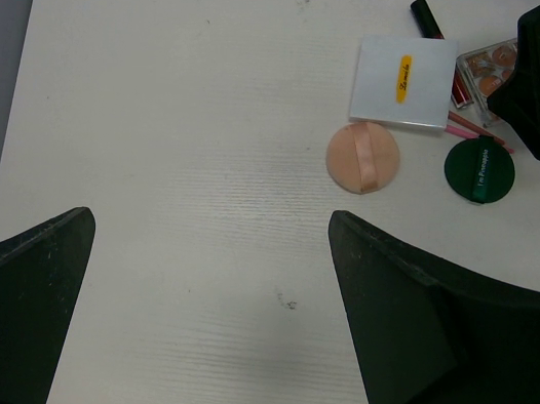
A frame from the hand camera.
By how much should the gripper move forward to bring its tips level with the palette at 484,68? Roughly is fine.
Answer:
Estimated 8 inches.
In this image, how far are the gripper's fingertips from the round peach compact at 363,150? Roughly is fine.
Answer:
Estimated at 8 inches.
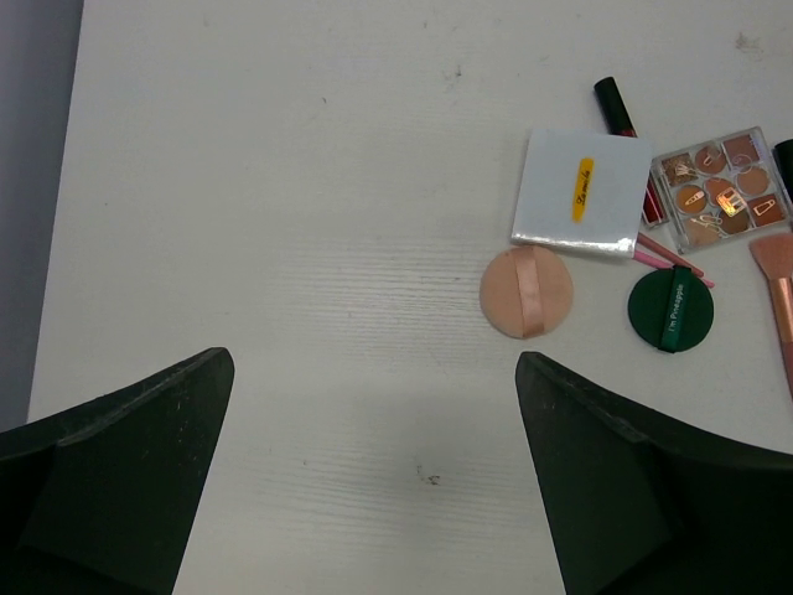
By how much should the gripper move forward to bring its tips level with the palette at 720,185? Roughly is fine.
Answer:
Estimated 7 inches.
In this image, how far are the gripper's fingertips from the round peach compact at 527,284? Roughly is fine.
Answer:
Estimated at 7 inches.
